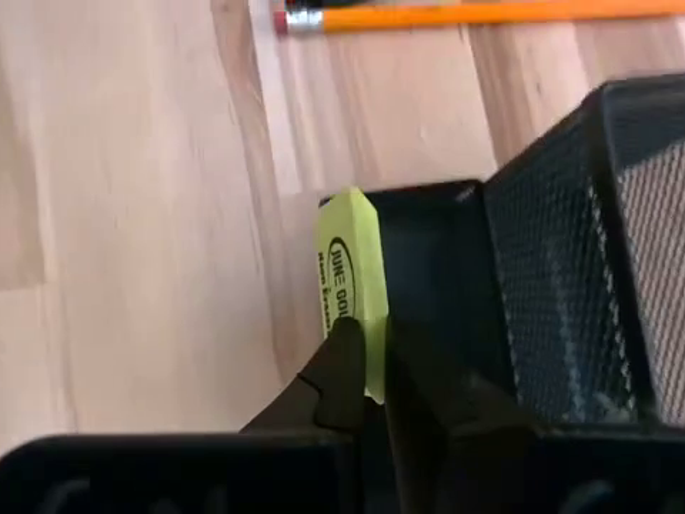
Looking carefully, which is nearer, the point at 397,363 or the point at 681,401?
the point at 397,363

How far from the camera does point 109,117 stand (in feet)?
0.59

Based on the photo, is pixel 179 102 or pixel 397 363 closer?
pixel 397 363

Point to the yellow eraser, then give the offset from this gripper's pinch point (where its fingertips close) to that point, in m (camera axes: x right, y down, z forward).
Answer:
(347, 271), offset (-0.006, -0.015, -0.002)

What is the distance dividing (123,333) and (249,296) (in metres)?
0.05

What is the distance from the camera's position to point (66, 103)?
0.18 meters

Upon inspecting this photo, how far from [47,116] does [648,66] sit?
246 mm

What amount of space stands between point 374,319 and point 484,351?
91mm

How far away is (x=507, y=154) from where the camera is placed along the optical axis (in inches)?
7.37

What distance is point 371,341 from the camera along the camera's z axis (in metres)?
0.09

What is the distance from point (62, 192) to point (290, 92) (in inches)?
3.88

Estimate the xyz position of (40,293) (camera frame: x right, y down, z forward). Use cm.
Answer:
(-11.6, 1.4, 17.3)

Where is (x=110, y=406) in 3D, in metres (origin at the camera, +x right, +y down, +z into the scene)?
(-0.087, 0.056, 0.170)

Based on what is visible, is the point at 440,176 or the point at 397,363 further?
the point at 440,176

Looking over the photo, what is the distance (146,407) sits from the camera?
0.17m

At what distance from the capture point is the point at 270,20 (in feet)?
0.62

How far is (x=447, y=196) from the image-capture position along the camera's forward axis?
0.18 meters

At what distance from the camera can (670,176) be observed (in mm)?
190
